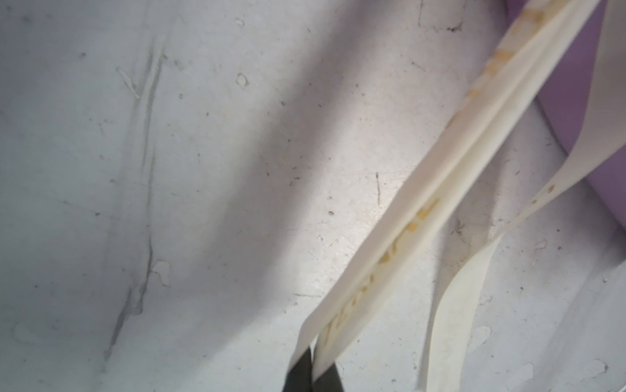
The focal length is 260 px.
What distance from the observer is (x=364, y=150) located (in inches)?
4.37

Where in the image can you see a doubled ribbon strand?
[434, 200]

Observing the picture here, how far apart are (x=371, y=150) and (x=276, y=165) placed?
0.130ft

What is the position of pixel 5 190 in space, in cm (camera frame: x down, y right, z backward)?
(-0.2, -10.5, -9.2)

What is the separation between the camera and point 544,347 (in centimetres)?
15.7

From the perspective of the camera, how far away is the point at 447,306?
0.137 metres

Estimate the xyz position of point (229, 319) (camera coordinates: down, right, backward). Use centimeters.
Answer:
(5.1, -3.7, -11.7)

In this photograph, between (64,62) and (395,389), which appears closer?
(64,62)

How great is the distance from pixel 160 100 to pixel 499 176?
146 mm

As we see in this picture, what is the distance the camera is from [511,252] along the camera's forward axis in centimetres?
13.6

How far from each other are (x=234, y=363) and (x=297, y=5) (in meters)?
0.141

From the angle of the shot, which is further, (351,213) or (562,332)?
(562,332)

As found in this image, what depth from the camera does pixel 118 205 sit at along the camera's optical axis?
0.099 metres

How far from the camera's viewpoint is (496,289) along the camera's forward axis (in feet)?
0.459

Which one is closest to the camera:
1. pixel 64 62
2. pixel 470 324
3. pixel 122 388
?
pixel 64 62

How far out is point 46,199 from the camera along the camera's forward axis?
9.5cm

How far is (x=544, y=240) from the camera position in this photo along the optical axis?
0.455 ft

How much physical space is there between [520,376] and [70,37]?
0.859ft
